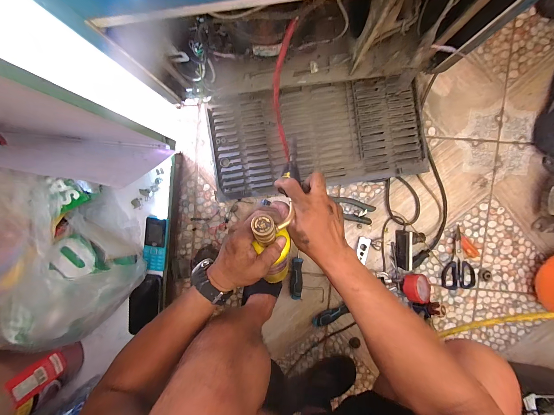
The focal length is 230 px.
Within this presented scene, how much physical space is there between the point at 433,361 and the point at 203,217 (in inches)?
22.35

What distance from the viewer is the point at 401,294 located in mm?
631

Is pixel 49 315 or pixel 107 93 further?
pixel 107 93

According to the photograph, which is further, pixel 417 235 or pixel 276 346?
pixel 276 346

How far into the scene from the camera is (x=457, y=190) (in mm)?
618

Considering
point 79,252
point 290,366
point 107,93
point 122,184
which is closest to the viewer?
point 122,184

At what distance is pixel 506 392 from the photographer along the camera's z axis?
1.301ft

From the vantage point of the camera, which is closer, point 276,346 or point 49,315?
point 49,315

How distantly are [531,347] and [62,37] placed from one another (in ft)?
4.314

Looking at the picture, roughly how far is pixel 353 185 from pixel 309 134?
0.182 metres

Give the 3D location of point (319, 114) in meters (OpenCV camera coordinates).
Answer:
(0.110, -0.240, 0.599)

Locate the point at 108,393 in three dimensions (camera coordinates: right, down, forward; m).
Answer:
(-0.220, 0.243, 0.303)

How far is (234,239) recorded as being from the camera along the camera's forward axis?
329 millimetres

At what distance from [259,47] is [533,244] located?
2.792ft

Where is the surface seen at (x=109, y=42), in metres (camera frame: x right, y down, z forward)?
(-0.229, -0.227, 0.319)

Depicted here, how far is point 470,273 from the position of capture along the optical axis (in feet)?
2.061

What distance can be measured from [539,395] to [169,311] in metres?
0.937

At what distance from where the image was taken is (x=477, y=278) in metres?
0.630

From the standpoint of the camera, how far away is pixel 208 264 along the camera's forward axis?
0.377m

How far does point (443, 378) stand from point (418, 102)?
23.02 inches

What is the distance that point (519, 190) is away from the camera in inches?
23.87

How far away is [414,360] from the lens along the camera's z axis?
11.53 inches

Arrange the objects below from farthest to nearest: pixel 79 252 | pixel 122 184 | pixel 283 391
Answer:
1. pixel 283 391
2. pixel 79 252
3. pixel 122 184
